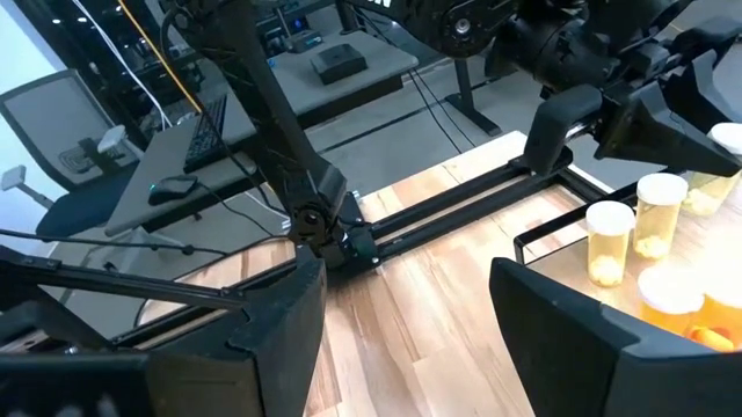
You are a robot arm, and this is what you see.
Horizontally, the white cap at x=661, y=187 is offset from the gripper to the right.
The along-axis distance from the fingertips to the white cap at x=661, y=187 works out to 139 millimetres.
